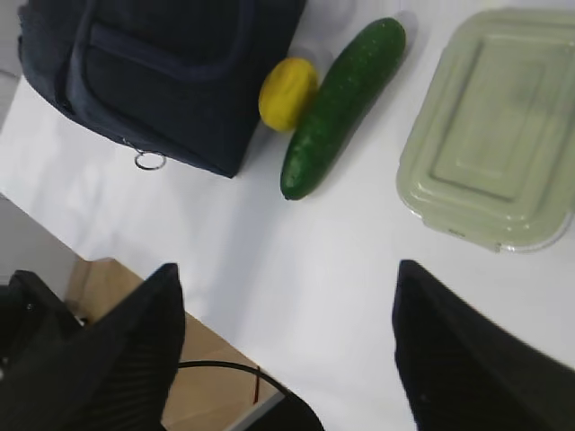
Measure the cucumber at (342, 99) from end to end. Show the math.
Physical size ≈ 16.7 cm
Opposite edges: (281, 191), (395, 20)
Apparent size = √((395 − 281)² + (191 − 20)²) = 206 px
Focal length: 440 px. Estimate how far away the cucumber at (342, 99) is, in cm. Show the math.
Distance from the camera = focal length × physical size ÷ apparent size = 440 × 16.7 ÷ 206 = 35.7 cm
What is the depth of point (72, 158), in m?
0.647
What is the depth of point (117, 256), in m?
0.537
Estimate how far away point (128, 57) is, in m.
0.318
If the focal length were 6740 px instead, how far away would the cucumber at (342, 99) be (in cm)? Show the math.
Distance from the camera = focal length × physical size ÷ apparent size = 6740 × 16.7 ÷ 206 = 546.4 cm
